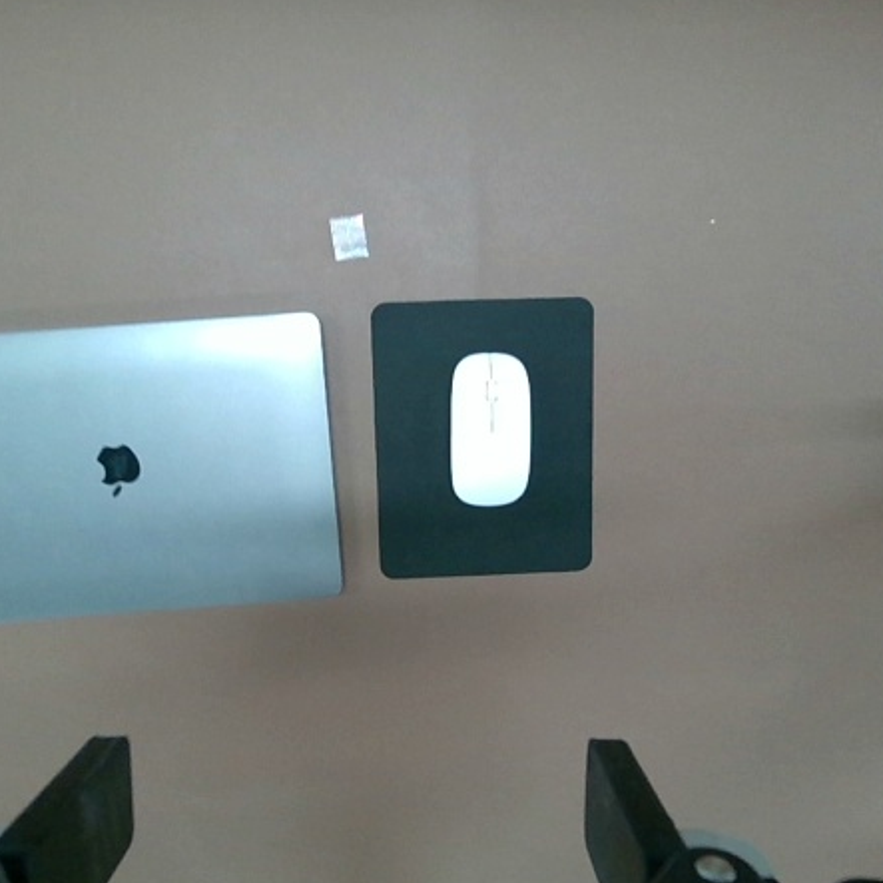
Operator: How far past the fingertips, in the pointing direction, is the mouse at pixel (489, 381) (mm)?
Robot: 413 mm
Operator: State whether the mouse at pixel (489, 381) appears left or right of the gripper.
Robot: right
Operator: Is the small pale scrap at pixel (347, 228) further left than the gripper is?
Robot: yes
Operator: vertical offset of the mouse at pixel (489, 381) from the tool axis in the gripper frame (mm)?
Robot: up 88 mm
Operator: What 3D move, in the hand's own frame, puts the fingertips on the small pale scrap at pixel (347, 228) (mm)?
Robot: left 34 mm, then up 196 mm, then forward 403 mm
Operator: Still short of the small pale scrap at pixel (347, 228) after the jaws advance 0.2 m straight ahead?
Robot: yes
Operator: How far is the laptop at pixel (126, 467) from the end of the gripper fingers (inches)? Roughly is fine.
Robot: 17 in
